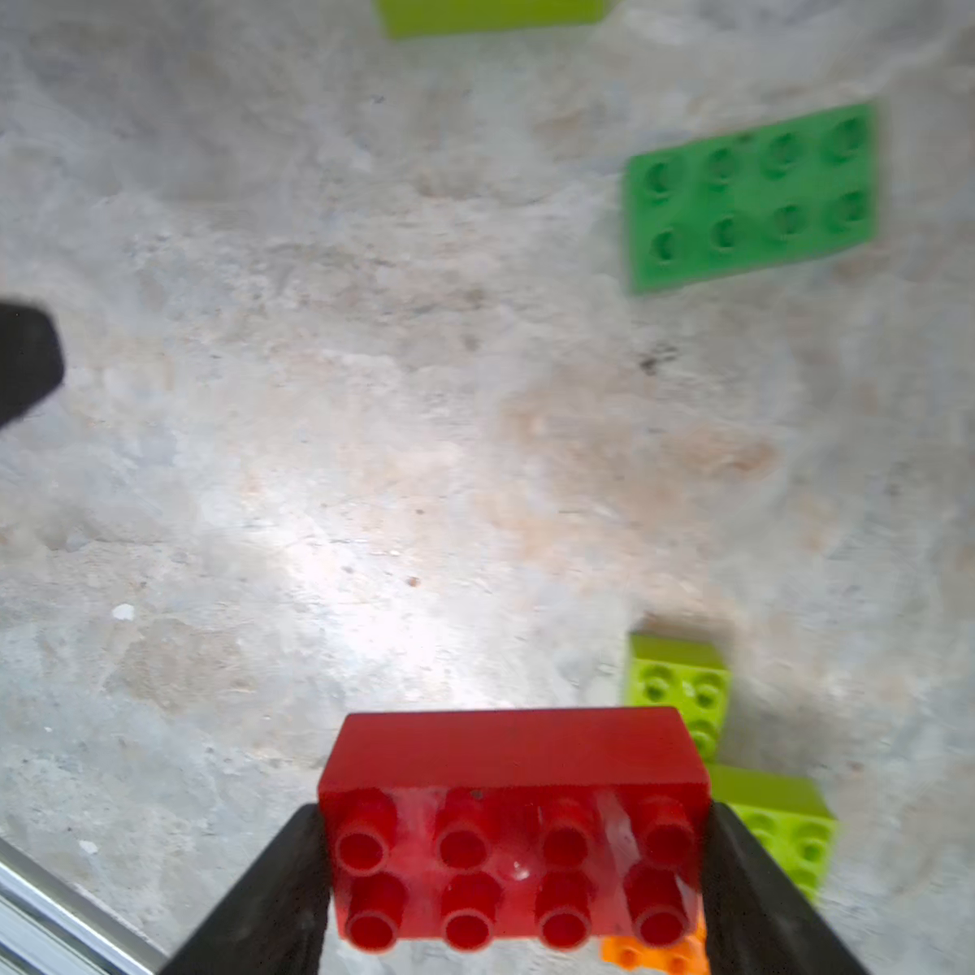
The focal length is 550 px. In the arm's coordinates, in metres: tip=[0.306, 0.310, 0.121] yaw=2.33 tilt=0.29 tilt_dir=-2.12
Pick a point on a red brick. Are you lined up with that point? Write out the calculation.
Red brick: at (511, 760)
Going straight down, the gripper lands at: (508, 826)
Error right in the picture ≈ 0.001 m
Error up in the picture ≈ 0.014 m
Picture right, in the arm's axes = (cos(yaw), sin(yaw)) = (cos(2.33), sin(2.33)) = (-0.688, 0.725)
Picture up, in the arm's axes = (-sin(yaw), cos(yaw)) = (-0.725, -0.688)
Move = error right · picture right + error up · picture up = 0.001 · (-0.688, 0.725) + 0.014 · (-0.725, -0.688) = (-0.011, -0.009) m
New position = tip + move = (0.306, 0.310) + (-0.011, -0.009) = (0.295, 0.301) m
Distance to move = √((-0.011)² + (-0.009)²) = 0.014 m
Lined up (within 0.02 m)? 0.014 < 0.02, so yes
